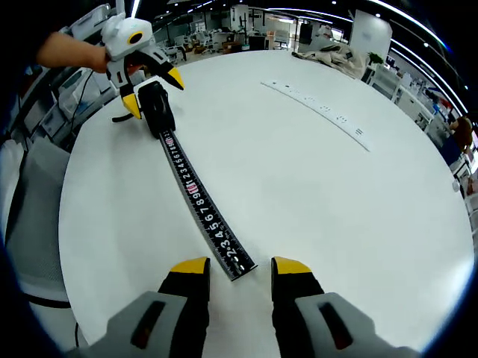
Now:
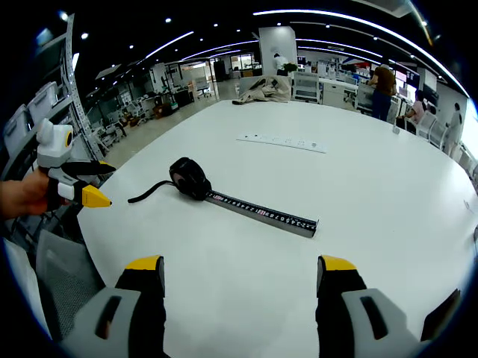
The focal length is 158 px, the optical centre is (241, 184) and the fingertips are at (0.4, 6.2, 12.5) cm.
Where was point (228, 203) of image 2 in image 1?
[170, 153]
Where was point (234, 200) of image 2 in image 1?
[180, 153]
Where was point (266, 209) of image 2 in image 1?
[201, 186]
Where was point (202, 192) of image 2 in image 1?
[157, 128]
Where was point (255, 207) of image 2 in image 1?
[191, 176]
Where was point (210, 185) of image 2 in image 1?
[172, 122]
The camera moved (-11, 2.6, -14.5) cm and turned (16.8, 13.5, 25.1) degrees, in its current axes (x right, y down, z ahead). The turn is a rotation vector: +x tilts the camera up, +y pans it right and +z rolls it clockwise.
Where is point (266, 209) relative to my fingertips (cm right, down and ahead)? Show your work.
In image 1: (201, 186)
Lens distortion: small
Without the rotation = (201, 186) rotated by (-16.8, -13.5, -25.1) degrees = (171, 264)
Shift in x = 171 - 266 = -95 px
Pixels from centre = 171 - 241 = -70 px
Depth = (focal length * move right - pixels from centre * move ahead) / shift = (158 * (-11) - (-70) * (-14.5)) / (-95) = (-1738 - 1015) / (-95) = -2753 / (-95) = 29.0 cm
Right of the camera = (x - centre x) * depth / focal length = (266 - 241) * 29.0 / 158 = 4.6 cm
Down from the camera = (y - centre y) * depth / focal length = (209 - 184) * 29.0 / 158 = 4.6 cm
Offset = (right, down, depth) - fingertips = (4.6, 4.6, 29.0) - (0.4, 6.2, 12.5) = (4.2, -1.6, 16.5) cm
Is that point where the fingertips would close? no
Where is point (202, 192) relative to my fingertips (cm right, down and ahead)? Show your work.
In image 1: (157, 128)
Lens distortion: too large to triangulate
Depth by eye: about 33.0 cm
Right of the camera: about -8.5 cm
Down from the camera: about 1.9 cm
Offset = (right, down, depth) - fingertips = (-8.5, 1.9, 33.0) - (0.4, 6.2, 12.5) = (-8.9, -4.3, 20.5) cm
Is that point where the fingertips would close? no
